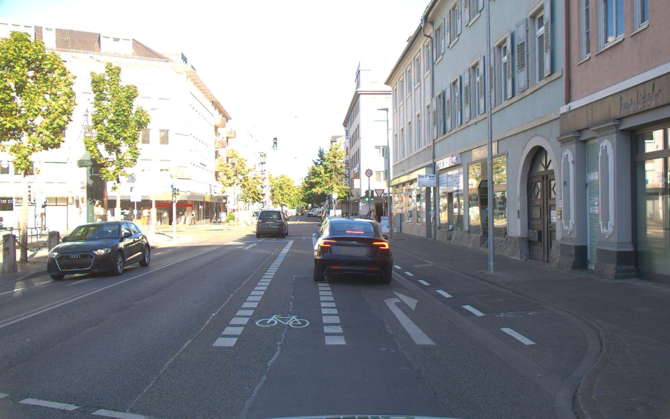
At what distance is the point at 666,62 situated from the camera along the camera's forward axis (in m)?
10.3

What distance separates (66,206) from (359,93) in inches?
1428

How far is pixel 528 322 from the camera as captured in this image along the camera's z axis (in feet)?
26.6

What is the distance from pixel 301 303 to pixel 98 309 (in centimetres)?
342

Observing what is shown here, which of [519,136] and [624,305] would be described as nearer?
[624,305]

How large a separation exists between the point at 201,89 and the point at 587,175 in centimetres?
6076

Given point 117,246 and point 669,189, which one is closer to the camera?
point 669,189

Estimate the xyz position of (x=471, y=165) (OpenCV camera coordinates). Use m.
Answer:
(5.37, -1.57, 23.10)

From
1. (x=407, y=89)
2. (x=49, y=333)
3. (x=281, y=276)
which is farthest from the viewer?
(x=407, y=89)

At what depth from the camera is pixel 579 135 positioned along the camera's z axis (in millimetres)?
13739

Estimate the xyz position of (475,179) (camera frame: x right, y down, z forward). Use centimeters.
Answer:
(562, -105, 2353)

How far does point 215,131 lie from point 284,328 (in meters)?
74.8

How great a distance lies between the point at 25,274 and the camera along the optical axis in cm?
1641

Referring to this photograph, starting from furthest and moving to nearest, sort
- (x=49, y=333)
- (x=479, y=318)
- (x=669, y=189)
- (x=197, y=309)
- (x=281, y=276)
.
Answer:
(x=281, y=276) → (x=669, y=189) → (x=197, y=309) → (x=479, y=318) → (x=49, y=333)

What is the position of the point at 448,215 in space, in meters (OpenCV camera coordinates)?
(5.17, 0.43, 26.94)

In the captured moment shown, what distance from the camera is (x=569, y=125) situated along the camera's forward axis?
14136 mm

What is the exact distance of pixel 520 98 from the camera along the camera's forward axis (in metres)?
17.5

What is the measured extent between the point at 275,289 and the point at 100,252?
5644mm

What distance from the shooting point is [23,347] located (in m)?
6.72

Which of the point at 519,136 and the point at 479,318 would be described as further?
the point at 519,136

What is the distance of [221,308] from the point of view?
9538mm

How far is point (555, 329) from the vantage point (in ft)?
24.8

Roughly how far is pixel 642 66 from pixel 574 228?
168 inches
